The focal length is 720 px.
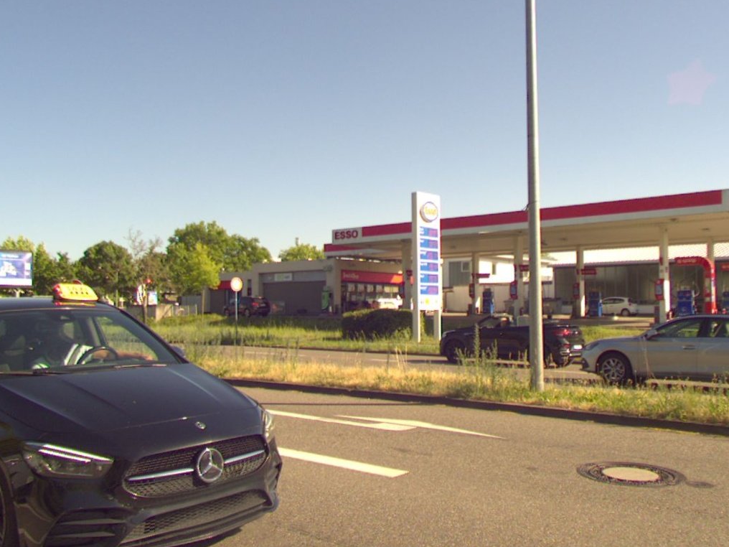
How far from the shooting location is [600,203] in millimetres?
34920

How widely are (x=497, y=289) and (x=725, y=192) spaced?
33.6m

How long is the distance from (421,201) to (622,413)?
23372 mm

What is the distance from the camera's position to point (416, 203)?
31.3 metres

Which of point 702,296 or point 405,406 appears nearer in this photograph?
point 405,406

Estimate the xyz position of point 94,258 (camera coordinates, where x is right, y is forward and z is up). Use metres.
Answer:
(-27.13, 70.88, 1.44)

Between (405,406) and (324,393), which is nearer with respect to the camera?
(405,406)

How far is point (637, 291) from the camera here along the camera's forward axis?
186ft

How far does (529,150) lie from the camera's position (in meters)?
9.91

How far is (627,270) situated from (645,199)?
83.2 feet

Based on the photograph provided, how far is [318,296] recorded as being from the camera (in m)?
56.1

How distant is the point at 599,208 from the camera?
1376 inches

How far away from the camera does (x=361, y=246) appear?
1864 inches

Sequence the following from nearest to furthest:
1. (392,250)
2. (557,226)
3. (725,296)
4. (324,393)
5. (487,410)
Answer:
(487,410) → (324,393) → (557,226) → (725,296) → (392,250)

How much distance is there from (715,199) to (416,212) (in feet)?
42.7

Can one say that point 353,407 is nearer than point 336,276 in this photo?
Yes

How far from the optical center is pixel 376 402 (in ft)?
33.9

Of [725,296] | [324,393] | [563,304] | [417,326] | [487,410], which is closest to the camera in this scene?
[487,410]

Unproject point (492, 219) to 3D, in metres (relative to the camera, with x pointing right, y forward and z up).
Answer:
(6.82, 38.66, 2.81)

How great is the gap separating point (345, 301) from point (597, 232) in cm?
2290

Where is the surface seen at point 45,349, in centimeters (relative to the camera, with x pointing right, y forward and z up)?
(-263, 580, -61)

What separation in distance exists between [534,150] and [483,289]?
5617 centimetres

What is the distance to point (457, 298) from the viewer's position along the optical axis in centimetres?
6719
